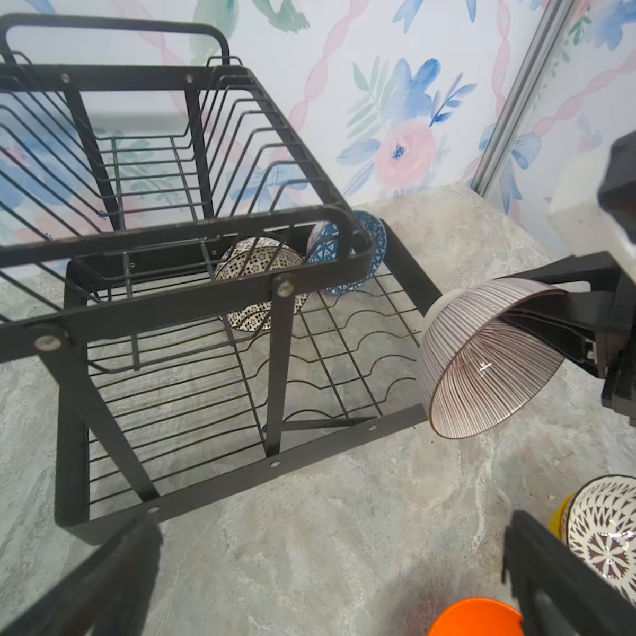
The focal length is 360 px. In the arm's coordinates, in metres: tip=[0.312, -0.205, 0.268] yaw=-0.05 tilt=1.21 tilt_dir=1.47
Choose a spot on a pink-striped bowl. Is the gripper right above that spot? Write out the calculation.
Pink-striped bowl: pixel (484, 365)
Spot straight below the gripper: (288, 627)
Gap right in the image ≈ 0.134 m
Gap up in the image ≈ 0.137 m
Image right, in the arm's axes = (cos(yaw), sin(yaw)) = (cos(-0.05), sin(-0.05)) = (0.999, -0.050)
Image up, in the arm's axes = (-sin(yaw), cos(yaw)) = (0.050, 0.999)
Move = gap right × image right + gap up × image up = 0.134 × (0.999, -0.050) + 0.137 × (0.050, 0.999) = (0.141, 0.130) m
Goal = tip + move = (0.312, -0.205) + (0.141, 0.130) = (0.453, -0.075) m
Length of the move = √(0.141² + 0.130²) = 0.192 m
Lined up (within 0.02 m)? 0.192 ≥ 0.02, so no
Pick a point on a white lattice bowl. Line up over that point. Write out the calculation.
White lattice bowl: pixel (633, 533)
Spot straight below the gripper: (288, 627)
Gap right in the image ≈ 0.303 m
Gap up in the image ≈ 0.057 m
Image right, in the arm's axes = (cos(yaw), sin(yaw)) = (cos(-0.05), sin(-0.05)) = (0.999, -0.050)
Image up, in the arm's axes = (-sin(yaw), cos(yaw)) = (0.050, 0.999)
Move = gap right × image right + gap up × image up = 0.303 × (0.999, -0.050) + 0.057 × (0.050, 0.999) = (0.306, 0.042) m
Goal = tip + move = (0.312, -0.205) + (0.306, 0.042) = (0.618, -0.163) m
Length of the move = √(0.306² + 0.042²) = 0.309 m
Lined up to begin with (within 0.02 m)? 0.309 ≥ 0.02, so no
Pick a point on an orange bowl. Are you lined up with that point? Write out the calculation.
Orange bowl: pixel (470, 610)
Spot straight below the gripper: (288, 627)
Gap right in the image ≈ 0.135 m
Gap up in the image ≈ 0.006 m
Image right, in the arm's axes = (cos(yaw), sin(yaw)) = (cos(-0.05), sin(-0.05)) = (0.999, -0.050)
Image up, in the arm's axes = (-sin(yaw), cos(yaw)) = (0.050, 0.999)
Move = gap right × image right + gap up × image up = 0.135 × (0.999, -0.050) + 0.006 × (0.050, 0.999) = (0.135, -0.001) m
Goal = tip + move = (0.312, -0.205) + (0.135, -0.001) = (0.447, -0.206) m
Length of the move = √(0.135² + (-0.001)²) = 0.135 m
Lined up (within 0.02 m)? 0.135 ≥ 0.02, so no
